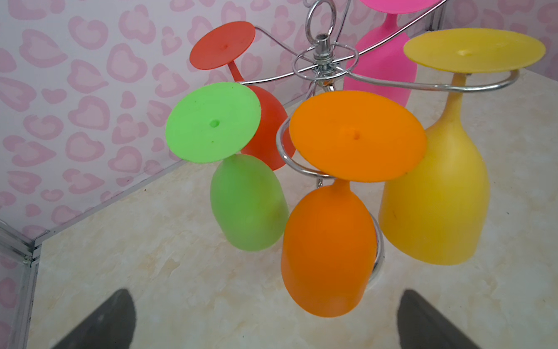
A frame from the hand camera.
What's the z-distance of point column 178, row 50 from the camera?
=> Point column 178, row 50 sits about 54.0 cm away.
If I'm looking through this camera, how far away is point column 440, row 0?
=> Somewhere near 20.2 cm.
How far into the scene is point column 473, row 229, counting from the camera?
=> It's about 24.9 cm away.
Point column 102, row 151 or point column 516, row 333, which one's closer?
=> Point column 516, row 333, it seems.
